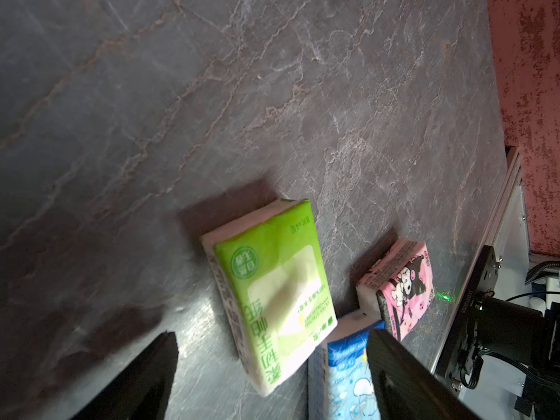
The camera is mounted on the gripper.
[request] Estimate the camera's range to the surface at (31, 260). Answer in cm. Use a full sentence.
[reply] Relative to the camera, the surface at (31, 260) sits at a depth of 7.8 cm.
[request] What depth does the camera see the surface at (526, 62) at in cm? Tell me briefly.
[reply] The depth at the surface at (526, 62) is 36.8 cm.
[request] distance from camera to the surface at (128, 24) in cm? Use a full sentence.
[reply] Along the camera's viewing axis, the surface at (128, 24) is 9.0 cm out.
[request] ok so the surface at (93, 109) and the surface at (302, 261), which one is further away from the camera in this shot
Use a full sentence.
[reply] Depth comparison of the surface at (93, 109) and the surface at (302, 261): the farther is the surface at (302, 261).
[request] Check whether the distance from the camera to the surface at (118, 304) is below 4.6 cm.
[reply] no
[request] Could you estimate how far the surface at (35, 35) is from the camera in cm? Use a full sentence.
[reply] The distance from the camera to the surface at (35, 35) is 7.5 cm.
